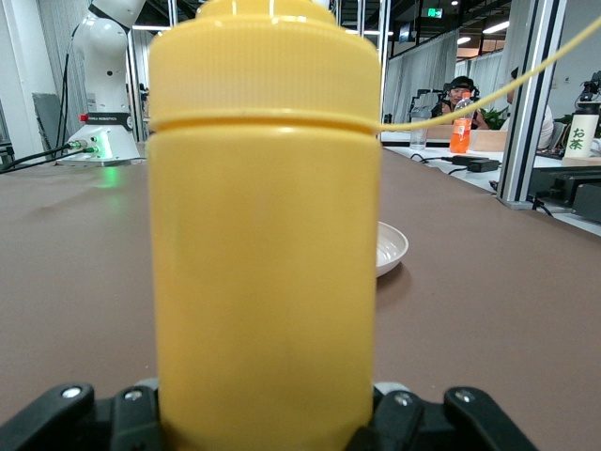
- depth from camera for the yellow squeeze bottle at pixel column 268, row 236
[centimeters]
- Approximately 7.5 centimeters
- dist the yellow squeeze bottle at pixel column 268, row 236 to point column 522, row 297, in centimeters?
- Approximately 33.5 centimeters
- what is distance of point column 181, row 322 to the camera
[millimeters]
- Approximately 82 millimeters
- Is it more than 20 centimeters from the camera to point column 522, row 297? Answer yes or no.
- Yes
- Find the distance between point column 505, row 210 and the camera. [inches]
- Approximately 24.6 inches
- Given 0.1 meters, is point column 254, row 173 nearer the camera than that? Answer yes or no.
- Yes
